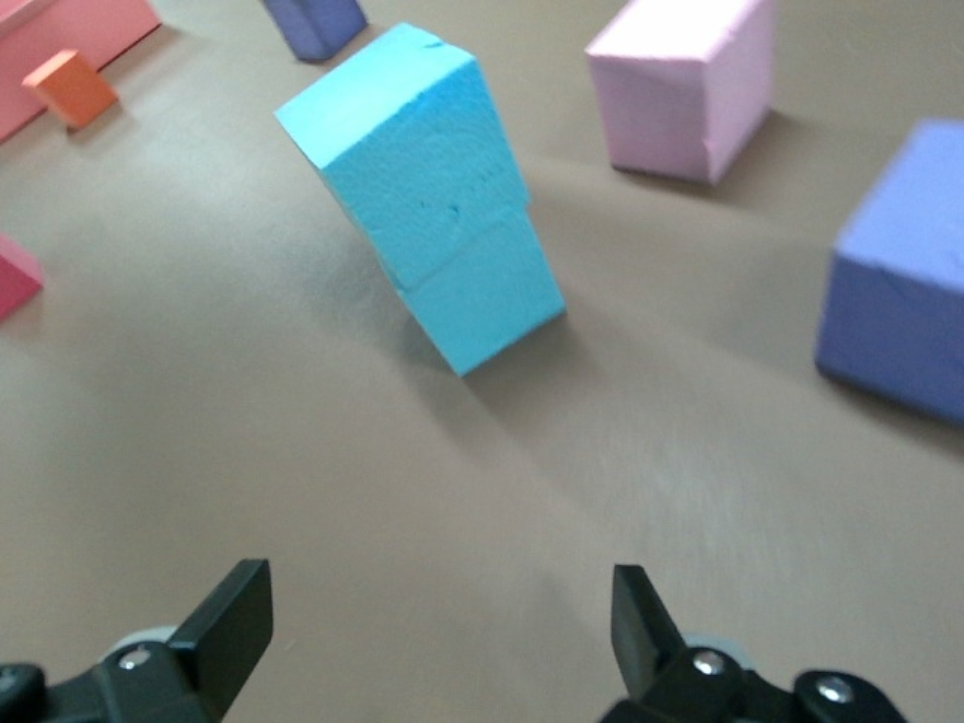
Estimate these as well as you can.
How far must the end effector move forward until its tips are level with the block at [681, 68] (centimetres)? 10.4
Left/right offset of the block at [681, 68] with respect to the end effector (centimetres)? 9.6 right
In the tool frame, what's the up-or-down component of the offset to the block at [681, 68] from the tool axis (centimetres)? 17.5 up
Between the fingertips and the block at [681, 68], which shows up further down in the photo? the fingertips
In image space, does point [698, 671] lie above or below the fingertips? below
